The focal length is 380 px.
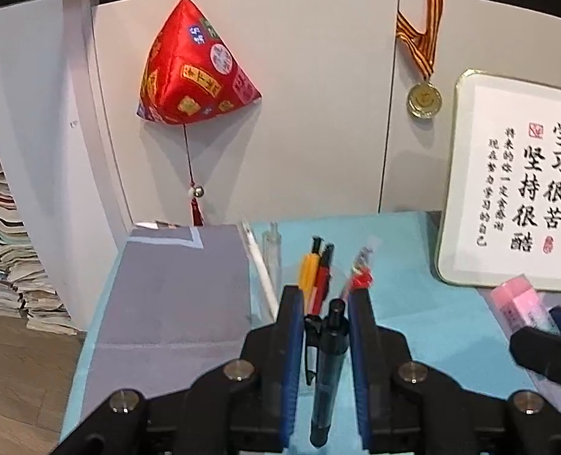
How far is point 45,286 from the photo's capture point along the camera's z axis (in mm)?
893

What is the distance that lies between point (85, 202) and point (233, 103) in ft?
1.15

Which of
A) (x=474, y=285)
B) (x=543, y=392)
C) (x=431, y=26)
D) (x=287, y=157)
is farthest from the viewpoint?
(x=287, y=157)

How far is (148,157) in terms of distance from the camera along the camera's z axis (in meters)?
0.67

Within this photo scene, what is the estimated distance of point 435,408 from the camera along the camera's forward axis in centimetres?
6.4

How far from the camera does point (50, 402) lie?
30.80 inches

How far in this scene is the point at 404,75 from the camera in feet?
1.92

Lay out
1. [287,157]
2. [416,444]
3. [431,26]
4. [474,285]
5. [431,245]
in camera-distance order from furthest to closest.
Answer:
[287,157] → [431,26] → [431,245] → [474,285] → [416,444]

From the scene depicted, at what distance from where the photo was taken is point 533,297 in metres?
0.14

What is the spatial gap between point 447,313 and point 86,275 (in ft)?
2.43

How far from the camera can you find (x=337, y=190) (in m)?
0.72

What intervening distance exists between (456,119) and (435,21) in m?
0.29

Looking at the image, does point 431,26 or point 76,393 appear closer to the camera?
point 76,393

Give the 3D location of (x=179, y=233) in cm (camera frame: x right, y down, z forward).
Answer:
(-13.5, 0.8, 49.3)

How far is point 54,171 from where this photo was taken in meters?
0.61

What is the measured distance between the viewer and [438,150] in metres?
0.67

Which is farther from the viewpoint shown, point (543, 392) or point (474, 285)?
point (474, 285)

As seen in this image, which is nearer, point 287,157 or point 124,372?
point 124,372

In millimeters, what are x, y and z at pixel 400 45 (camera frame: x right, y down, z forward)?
(195, -305, 552)

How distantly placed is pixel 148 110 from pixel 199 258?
0.839ft

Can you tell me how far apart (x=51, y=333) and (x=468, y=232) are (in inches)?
44.59

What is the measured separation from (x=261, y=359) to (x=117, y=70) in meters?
0.63

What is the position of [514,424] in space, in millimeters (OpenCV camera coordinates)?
(44, 40, 55)
